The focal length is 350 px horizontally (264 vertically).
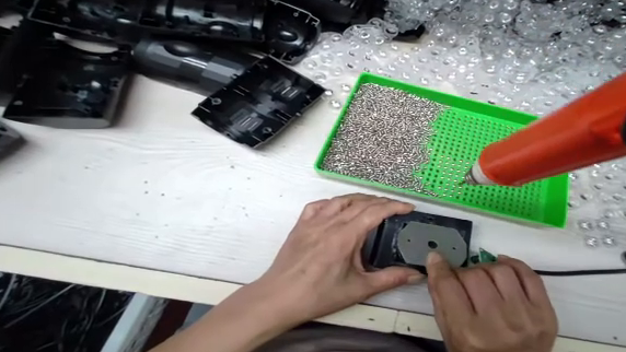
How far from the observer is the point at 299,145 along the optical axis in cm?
37.6

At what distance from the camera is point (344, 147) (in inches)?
13.70

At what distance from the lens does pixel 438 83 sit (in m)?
0.38

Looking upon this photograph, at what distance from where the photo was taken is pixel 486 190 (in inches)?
13.57

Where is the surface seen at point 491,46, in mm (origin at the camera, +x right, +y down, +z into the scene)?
(215, -208, 365)

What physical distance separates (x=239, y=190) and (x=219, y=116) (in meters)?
0.10

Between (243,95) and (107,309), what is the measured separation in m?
0.54

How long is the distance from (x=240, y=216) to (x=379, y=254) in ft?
0.45

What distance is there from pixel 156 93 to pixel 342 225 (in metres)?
0.27

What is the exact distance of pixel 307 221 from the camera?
0.33m

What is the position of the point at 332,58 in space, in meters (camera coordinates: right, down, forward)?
(0.019, -0.174, 0.374)

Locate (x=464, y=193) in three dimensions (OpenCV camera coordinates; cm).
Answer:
(15.2, 2.6, 34.2)

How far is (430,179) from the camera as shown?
13.62 inches

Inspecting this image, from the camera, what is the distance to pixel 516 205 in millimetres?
340

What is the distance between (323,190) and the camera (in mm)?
366

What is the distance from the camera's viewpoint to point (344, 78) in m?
0.39
